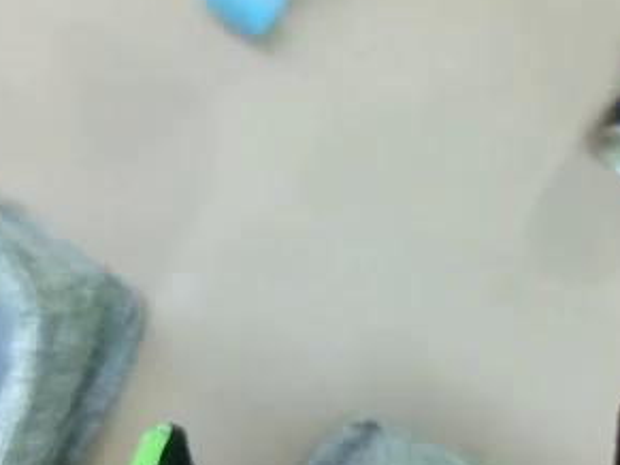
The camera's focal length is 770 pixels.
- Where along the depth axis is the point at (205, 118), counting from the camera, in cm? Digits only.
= 29.5
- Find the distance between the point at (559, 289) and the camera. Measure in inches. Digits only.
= 11.3
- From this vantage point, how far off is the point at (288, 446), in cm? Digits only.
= 27.8
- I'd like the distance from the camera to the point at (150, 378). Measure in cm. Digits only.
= 28.1
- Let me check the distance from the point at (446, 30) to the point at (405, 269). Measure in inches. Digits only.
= 3.9
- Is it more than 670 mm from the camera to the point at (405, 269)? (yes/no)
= no
